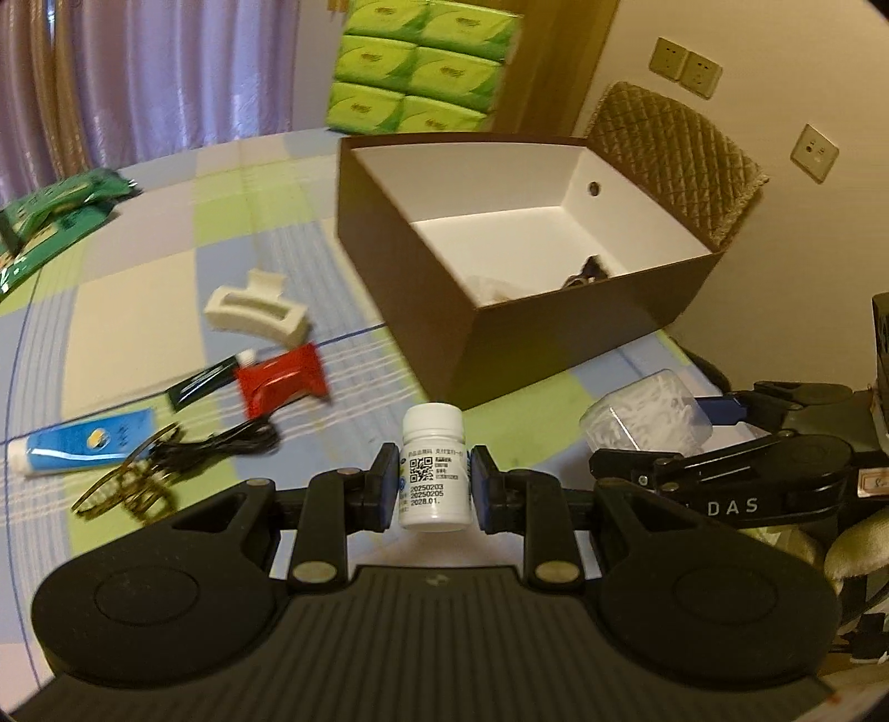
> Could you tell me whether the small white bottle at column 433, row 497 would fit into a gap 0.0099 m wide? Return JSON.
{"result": false}
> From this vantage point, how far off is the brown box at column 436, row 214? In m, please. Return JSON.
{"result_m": 0.477}
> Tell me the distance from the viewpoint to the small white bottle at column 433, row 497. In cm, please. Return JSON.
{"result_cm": 13.1}
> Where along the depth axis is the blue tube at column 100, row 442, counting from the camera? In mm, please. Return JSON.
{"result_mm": 229}
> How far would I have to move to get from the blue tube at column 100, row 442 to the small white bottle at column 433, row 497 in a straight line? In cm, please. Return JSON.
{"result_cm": 26.9}
